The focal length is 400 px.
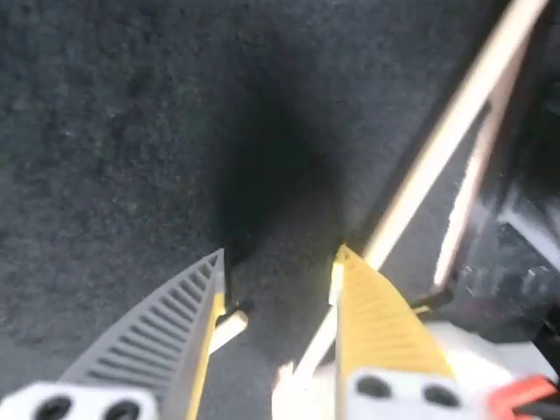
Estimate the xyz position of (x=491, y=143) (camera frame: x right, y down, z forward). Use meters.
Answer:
(0.078, -0.021, 0.140)

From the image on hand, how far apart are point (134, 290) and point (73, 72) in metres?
0.077

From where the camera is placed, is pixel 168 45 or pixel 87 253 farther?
pixel 87 253

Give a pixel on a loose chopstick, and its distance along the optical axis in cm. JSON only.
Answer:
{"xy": [437, 149], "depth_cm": 13.2}

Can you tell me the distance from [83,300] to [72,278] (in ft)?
0.034

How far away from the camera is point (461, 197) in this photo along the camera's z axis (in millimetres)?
148

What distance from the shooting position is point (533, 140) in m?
0.132

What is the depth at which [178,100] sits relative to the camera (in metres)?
0.115

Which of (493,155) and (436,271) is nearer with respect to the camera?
(493,155)

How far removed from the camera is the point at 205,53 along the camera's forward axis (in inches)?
4.35

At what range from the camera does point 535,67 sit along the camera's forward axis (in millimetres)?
126

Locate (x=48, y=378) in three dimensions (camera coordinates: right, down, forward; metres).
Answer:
(-0.091, 0.072, 0.165)

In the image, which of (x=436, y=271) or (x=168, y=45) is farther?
(x=436, y=271)

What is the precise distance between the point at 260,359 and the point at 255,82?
0.111 metres

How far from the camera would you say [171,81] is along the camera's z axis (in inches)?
4.44

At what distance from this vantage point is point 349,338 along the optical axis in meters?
0.095

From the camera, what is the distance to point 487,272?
15.6cm

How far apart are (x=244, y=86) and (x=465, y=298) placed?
0.402 feet
